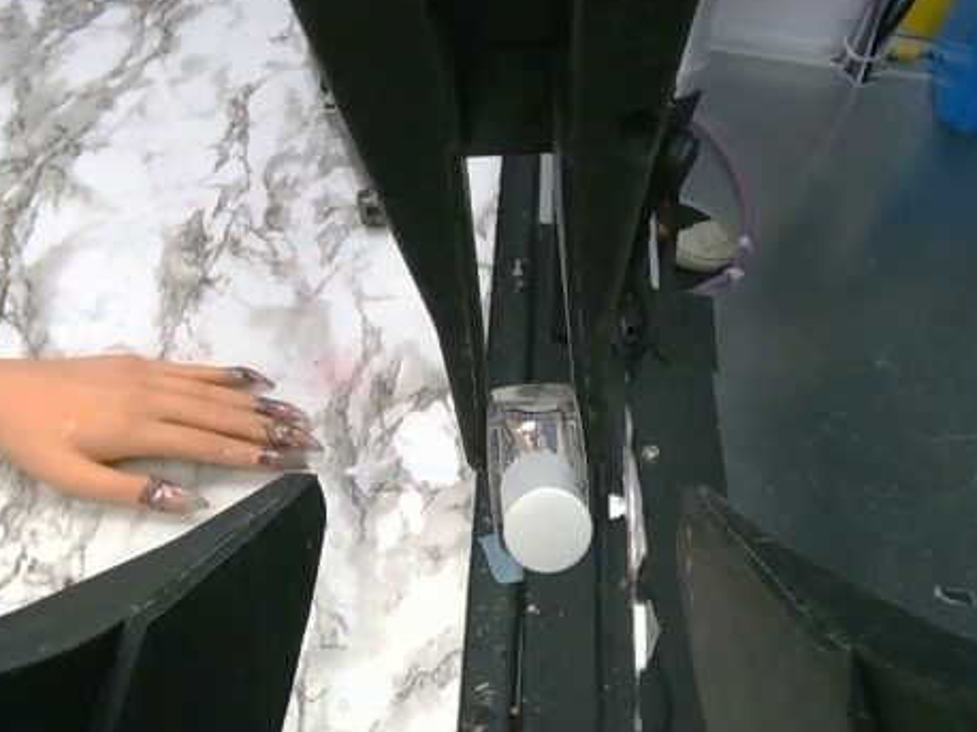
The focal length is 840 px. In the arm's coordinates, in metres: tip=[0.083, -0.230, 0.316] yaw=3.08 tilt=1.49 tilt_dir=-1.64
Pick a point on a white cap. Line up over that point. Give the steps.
White cap: pixel (549, 528)
Where the gripper would land: (492, 510)
Gap right in the image ≈ 0.009 m
Gap up in the image ≈ -0.005 m
Image right, in the arm's axes = (cos(yaw), sin(yaw)) = (cos(3.08), sin(3.08)) = (-0.998, 0.062)
Image up, in the arm's axes = (-sin(yaw), cos(yaw)) = (-0.062, -0.998)
Move = gap right · image right + gap up · image up = 0.009 · (-0.998, 0.062) + (-0.005) · (-0.062, -0.998) = (-0.009, 0.006) m
Goal = tip + move = (0.083, -0.230) + (-0.009, 0.006) = (0.074, -0.224) m
Distance to move = √((-0.009)² + 0.006²) = 0.011 m
Already lined up (within 0.02 m)? 0.011 < 0.02, so yes
